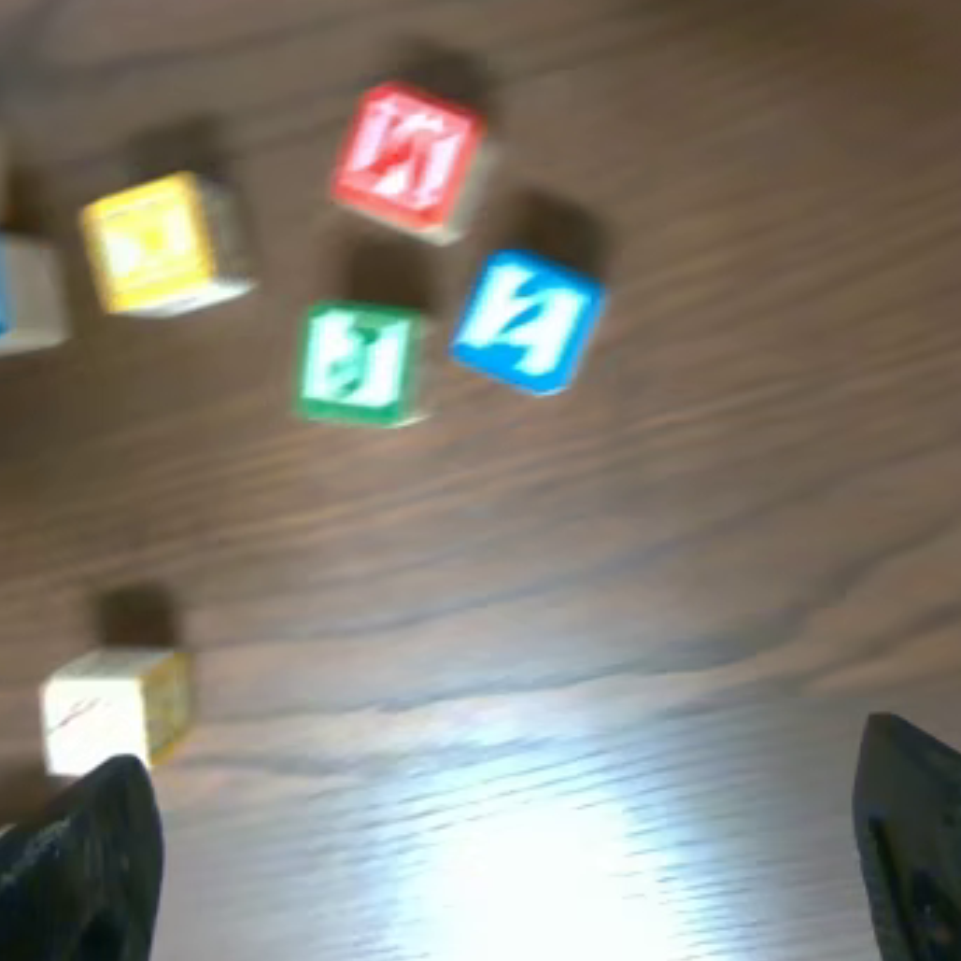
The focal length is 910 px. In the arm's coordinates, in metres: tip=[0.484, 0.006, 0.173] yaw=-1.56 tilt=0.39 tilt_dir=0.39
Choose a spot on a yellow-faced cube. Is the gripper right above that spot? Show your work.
Yellow-faced cube: pixel (161, 231)
Where the gripper would land: (572, 560)
Gap right in the image ≈ -0.111 m
Gap up in the image ≈ 0.092 m
Image right, in the arm's axes = (cos(yaw), sin(yaw)) = (cos(-1.56), sin(-1.56)) = (0.011, -1.000)
Image up, in the arm's axes = (-sin(yaw), cos(yaw)) = (1.000, 0.011)
Move = gap right · image right + gap up · image up = -0.111 · (0.011, -1.000) + 0.092 · (1.000, 0.011) = (0.091, 0.112) m
New position = tip + move = (0.484, 0.006) + (0.091, 0.112) = (0.575, 0.118) m
Length of the move = √(0.091² + 0.112²) = 0.144 m
Lined up (within 0.02 m)? 0.144 ≥ 0.02, so no
